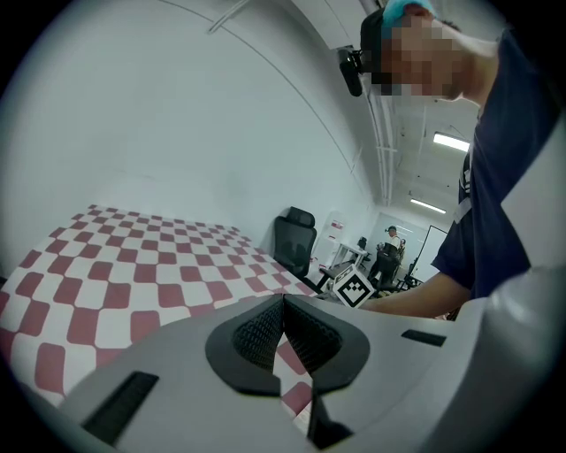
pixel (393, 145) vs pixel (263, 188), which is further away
Pixel (393, 145) is further away.
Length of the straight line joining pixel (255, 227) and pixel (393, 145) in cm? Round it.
221 centimeters or so.
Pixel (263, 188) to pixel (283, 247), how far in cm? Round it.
Looks like 55 centimeters.
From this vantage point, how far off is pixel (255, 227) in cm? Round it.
Around 115 centimeters.
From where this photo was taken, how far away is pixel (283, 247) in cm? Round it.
Pixel (283, 247) sits about 121 centimeters away.
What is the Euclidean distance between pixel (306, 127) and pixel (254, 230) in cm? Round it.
It comes to 108 centimeters.
